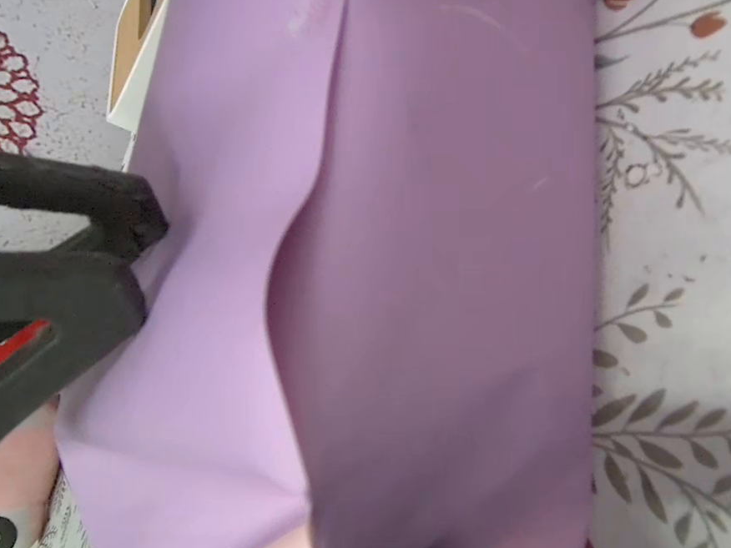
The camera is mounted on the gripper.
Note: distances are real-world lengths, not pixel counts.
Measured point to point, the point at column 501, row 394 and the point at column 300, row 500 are 1.5 in apart.
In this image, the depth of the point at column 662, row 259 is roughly 4.5 in.
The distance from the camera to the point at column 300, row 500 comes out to 3.4 in.
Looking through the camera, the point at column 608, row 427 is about 4.5 in away.
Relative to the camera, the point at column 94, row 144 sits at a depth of 28.2 in.
